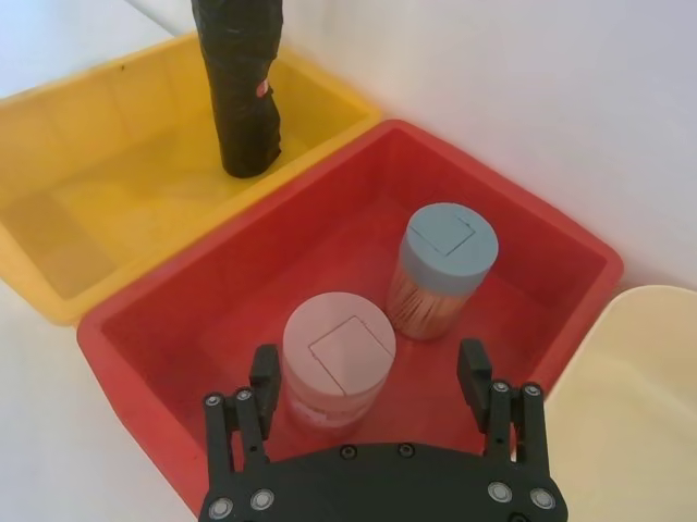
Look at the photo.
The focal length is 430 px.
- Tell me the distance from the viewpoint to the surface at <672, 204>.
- 229 mm.
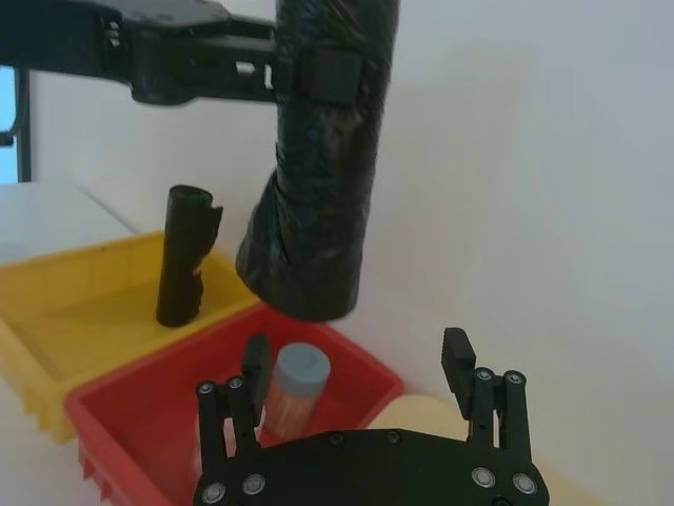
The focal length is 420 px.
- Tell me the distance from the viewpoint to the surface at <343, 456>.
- 107 mm.
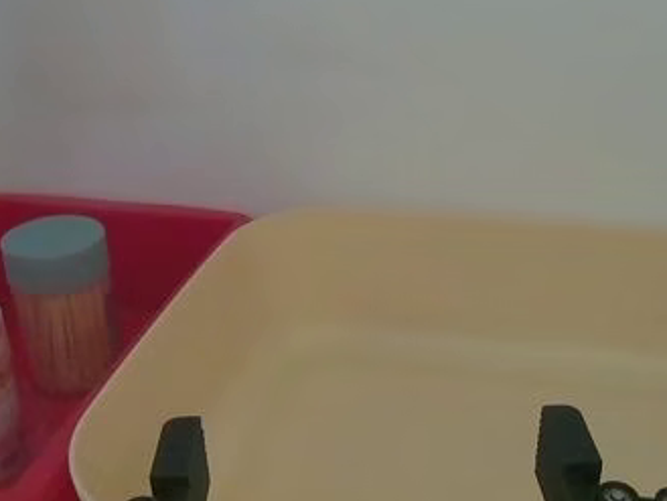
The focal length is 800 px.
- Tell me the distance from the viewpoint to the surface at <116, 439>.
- 291 mm.
